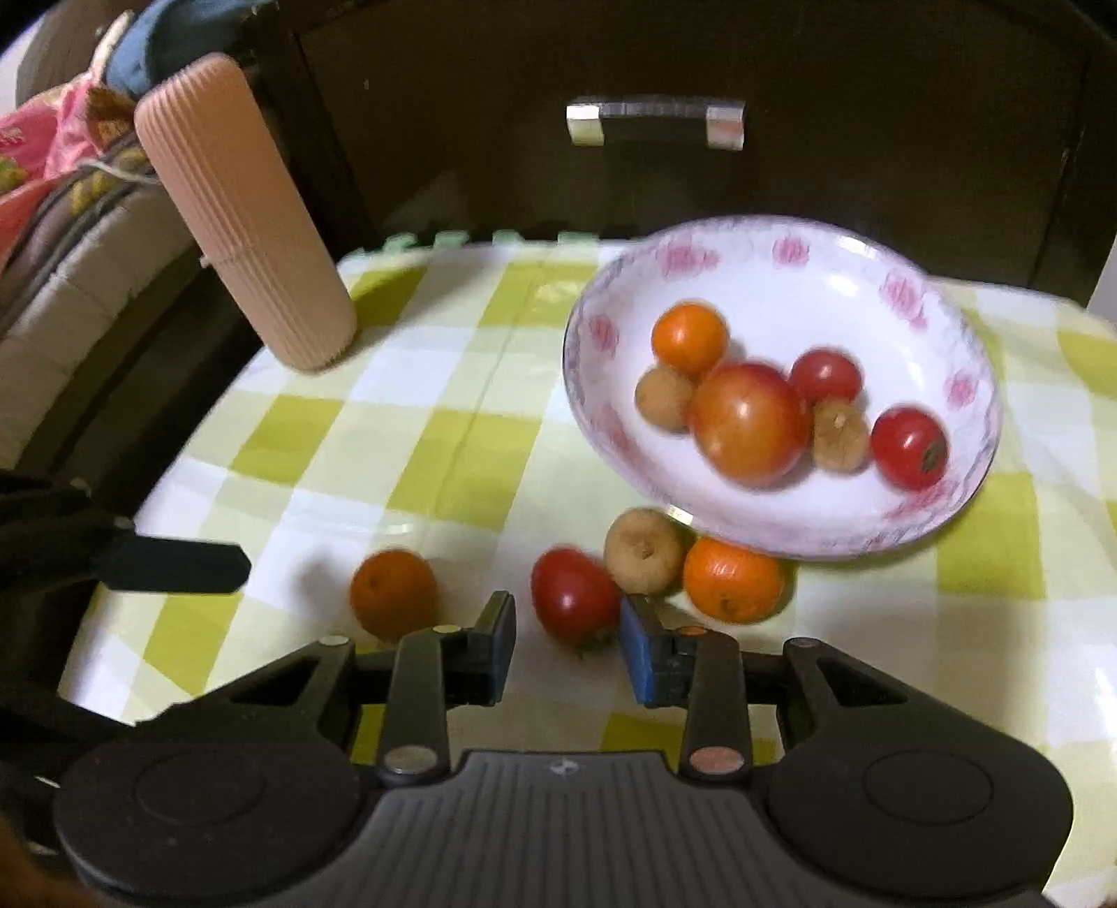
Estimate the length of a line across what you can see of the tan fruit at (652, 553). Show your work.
Actual size ≈ 2.7 cm
Edge pixels: (605, 542), (684, 561)
Apparent size = √((684 - 605)² + (561 - 542)²) = 81 px
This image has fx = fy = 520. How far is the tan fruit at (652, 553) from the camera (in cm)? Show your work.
Distance = focal length × actual size / apparent size = 520 × 2.7 / 81 = 17.3 cm
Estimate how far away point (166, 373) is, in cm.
27.6
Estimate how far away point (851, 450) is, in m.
0.167
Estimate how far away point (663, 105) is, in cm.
20.7
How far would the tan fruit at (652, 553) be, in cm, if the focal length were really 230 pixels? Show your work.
Distance = focal length × actual size / apparent size = 230 × 2.7 / 81 = 7.7 cm
